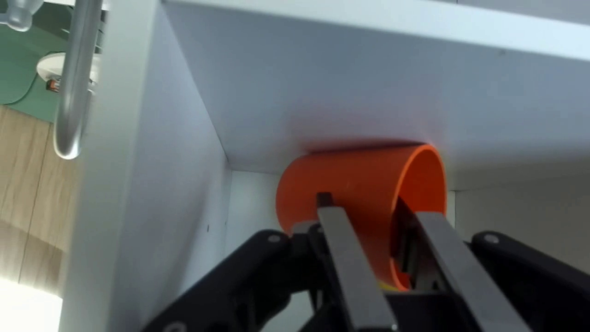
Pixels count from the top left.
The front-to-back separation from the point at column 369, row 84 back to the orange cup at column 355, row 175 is 0.054 m.
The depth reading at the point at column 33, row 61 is 2.193 m.
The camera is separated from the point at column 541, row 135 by 0.150 m.
